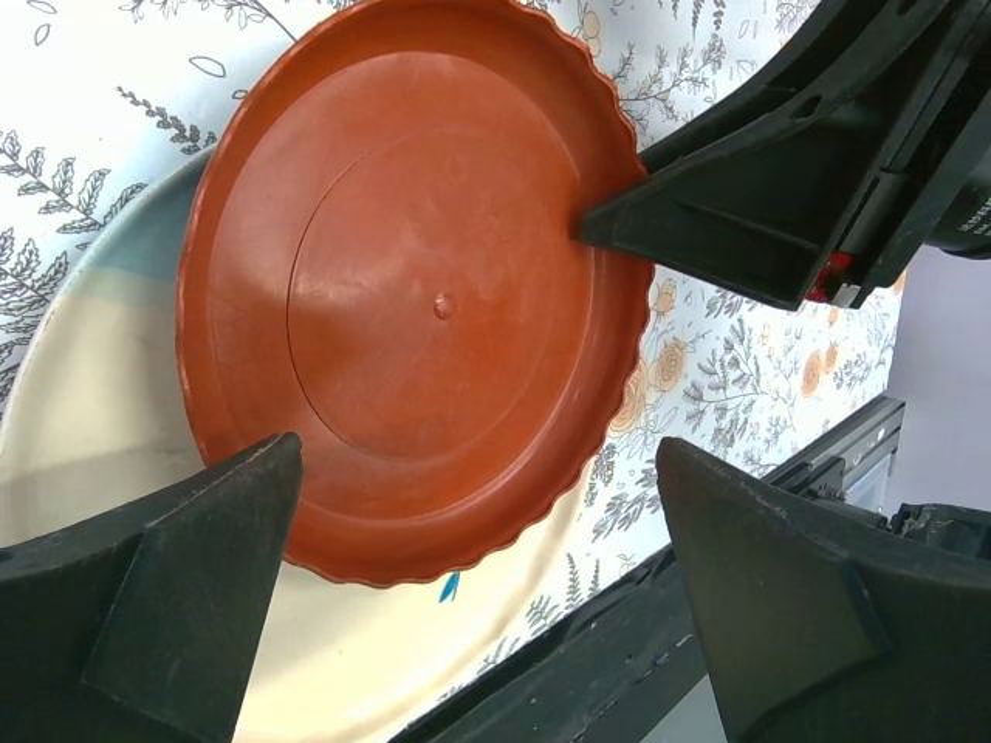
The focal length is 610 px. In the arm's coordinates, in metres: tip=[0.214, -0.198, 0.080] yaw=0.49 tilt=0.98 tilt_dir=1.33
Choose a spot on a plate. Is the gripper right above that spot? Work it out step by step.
Plate: pixel (394, 302)
Spot straight below the gripper: (364, 412)
Error right in the picture ≈ 0.011 m
Error up in the picture ≈ 0.033 m
Picture right, in the arm's axes = (cos(yaw), sin(yaw)) = (cos(0.49), sin(0.49)) = (0.882, 0.471)
Picture up, in the arm's axes = (-sin(yaw), cos(yaw)) = (-0.471, 0.882)
Move = error right × picture right + error up × picture up = 0.011 × (0.882, 0.471) + 0.033 × (-0.471, 0.882) = (-0.006, 0.034) m
Goal = tip + move = (0.214, -0.198) + (-0.006, 0.034) = (0.208, -0.164) m
Length of the move = √((-0.006)² + 0.034²) = 0.035 m
Lined up (within 0.02 m)? 0.035 ≥ 0.02, so no
